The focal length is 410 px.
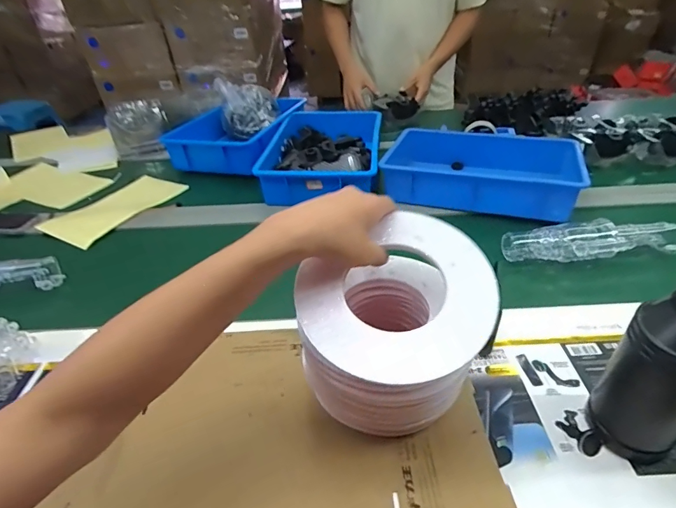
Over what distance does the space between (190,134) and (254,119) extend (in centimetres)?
21.4

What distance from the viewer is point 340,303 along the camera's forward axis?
0.396 meters

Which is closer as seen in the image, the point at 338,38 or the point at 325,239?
the point at 325,239

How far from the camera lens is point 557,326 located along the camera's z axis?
1.991 feet

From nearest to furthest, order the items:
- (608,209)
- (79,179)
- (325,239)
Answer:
(325,239) < (608,209) < (79,179)

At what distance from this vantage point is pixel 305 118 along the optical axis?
3.912 feet

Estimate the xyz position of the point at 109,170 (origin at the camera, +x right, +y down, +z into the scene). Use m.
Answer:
(-0.652, -0.239, 1.165)

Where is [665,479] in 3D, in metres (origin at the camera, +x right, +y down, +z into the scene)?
(0.351, 0.241, 0.434)

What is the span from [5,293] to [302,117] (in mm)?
818

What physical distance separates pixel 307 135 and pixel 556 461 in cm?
94.2

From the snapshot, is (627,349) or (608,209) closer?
(627,349)

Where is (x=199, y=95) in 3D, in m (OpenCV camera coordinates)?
(-0.465, -0.532, 1.369)

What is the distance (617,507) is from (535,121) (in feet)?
3.573

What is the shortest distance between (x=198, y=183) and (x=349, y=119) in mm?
468

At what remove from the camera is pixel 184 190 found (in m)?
1.049

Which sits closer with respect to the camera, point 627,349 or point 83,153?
point 627,349

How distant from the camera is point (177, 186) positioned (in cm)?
107.1

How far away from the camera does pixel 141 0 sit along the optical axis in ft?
6.476

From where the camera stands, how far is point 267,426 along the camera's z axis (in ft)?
1.671

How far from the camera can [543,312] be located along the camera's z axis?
62.8cm

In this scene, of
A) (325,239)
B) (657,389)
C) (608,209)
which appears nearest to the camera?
(325,239)

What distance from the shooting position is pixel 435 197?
89.0 cm

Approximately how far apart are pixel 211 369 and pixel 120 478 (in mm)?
159
